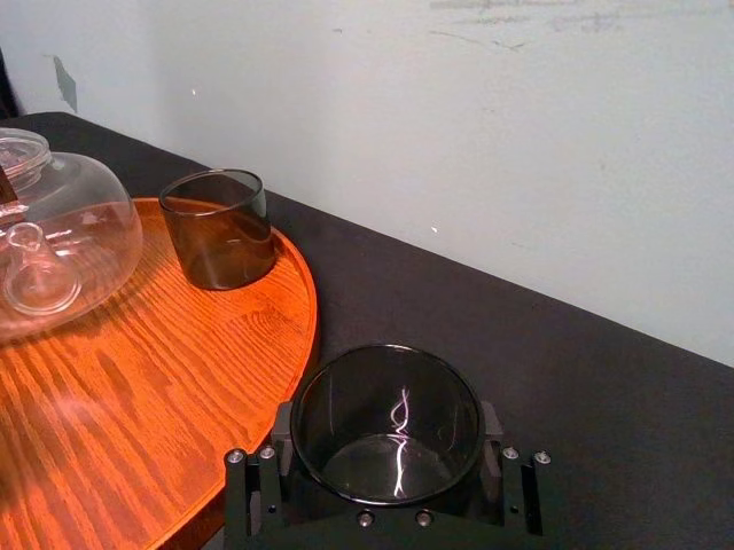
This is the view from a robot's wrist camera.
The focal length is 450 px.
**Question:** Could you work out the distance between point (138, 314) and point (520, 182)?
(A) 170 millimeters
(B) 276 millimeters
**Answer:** B

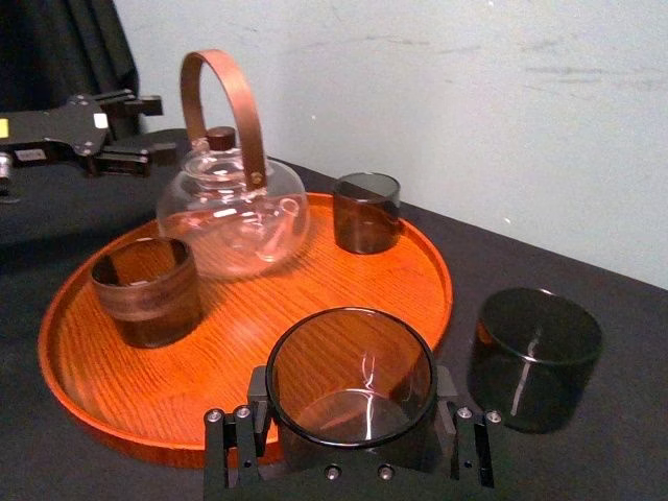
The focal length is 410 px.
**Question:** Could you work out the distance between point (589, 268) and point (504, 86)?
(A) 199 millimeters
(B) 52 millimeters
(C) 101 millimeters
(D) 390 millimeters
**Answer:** A

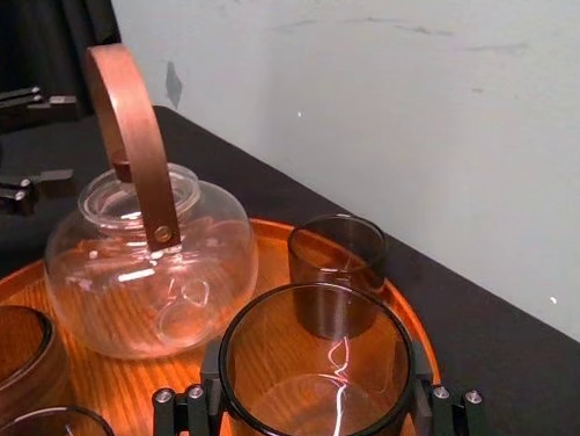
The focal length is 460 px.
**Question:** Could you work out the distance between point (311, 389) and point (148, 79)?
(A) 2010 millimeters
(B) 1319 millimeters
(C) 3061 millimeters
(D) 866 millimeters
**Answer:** D

